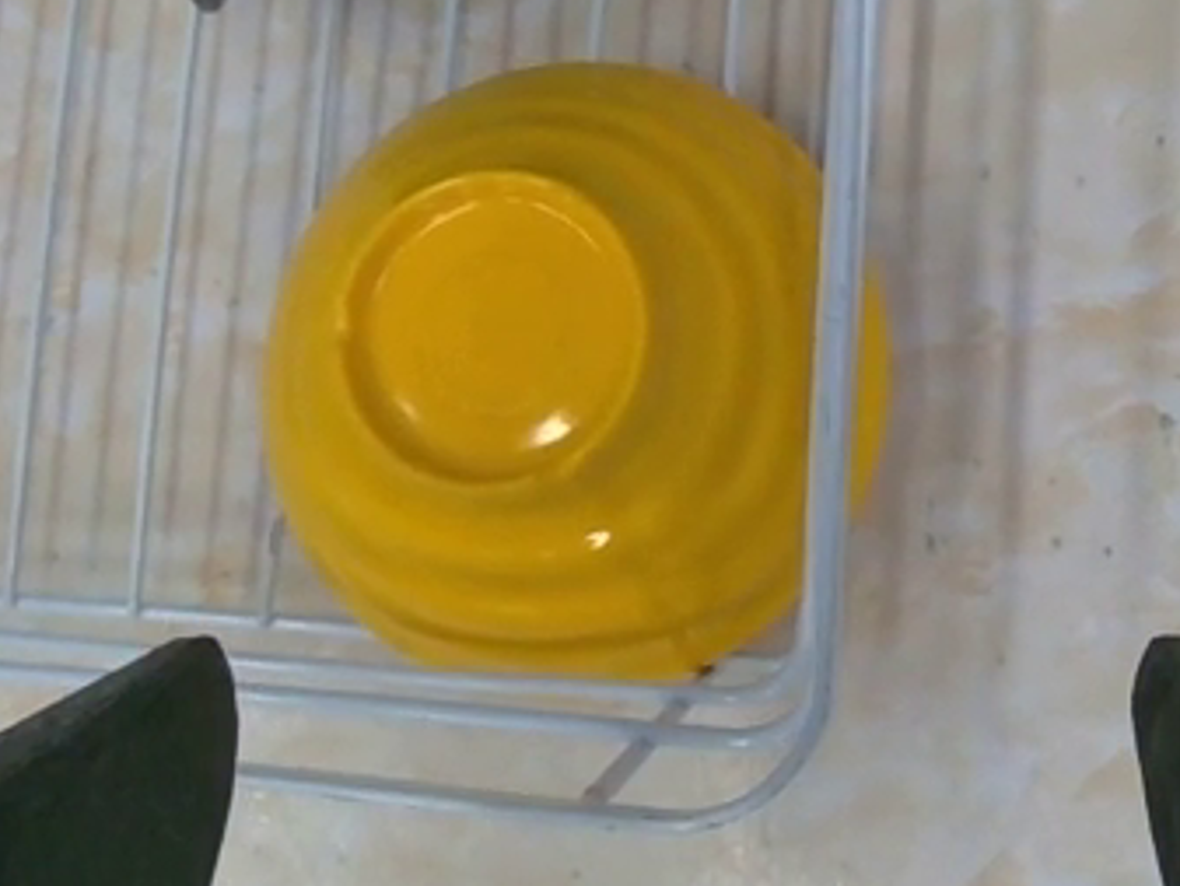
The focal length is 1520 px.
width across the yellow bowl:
10.0 centimetres.
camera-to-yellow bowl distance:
25.4 centimetres.
